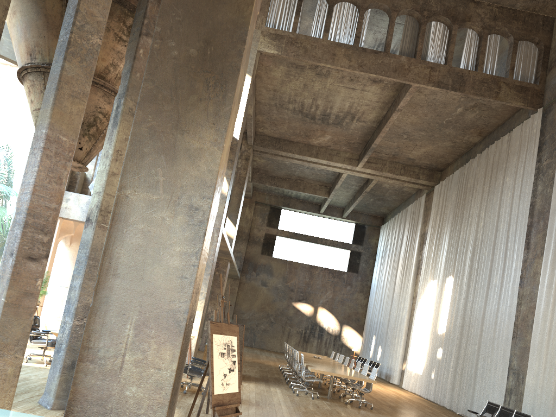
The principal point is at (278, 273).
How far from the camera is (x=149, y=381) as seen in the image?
5.26 metres

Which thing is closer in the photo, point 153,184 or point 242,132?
point 153,184

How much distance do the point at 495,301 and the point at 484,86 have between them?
5949 mm

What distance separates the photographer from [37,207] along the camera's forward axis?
469cm

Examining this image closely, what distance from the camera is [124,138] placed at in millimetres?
6701

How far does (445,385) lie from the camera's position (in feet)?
50.5

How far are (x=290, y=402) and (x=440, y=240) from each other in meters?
10.9

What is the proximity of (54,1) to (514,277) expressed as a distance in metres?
11.8

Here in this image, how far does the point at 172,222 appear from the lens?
545 centimetres

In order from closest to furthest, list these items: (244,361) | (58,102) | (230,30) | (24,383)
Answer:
(58,102)
(230,30)
(24,383)
(244,361)

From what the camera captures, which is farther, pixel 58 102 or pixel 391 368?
pixel 391 368

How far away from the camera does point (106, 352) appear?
527cm

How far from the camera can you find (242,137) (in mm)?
20182

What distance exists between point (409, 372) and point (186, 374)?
10.5 m

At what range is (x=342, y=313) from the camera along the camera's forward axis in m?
29.2

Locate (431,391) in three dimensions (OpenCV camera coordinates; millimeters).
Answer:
(5299, 4069, 16427)

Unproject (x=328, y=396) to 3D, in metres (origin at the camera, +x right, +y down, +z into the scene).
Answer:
(1.33, 3.22, 12.50)

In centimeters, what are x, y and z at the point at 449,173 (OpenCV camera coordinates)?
(700, -407, 1950)

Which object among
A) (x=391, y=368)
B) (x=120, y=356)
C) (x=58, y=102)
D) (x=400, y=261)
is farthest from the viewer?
(x=400, y=261)

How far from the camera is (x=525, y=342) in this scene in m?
11.7

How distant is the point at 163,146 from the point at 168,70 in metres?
0.92

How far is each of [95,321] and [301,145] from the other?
16.4m

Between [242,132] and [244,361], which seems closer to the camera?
[242,132]
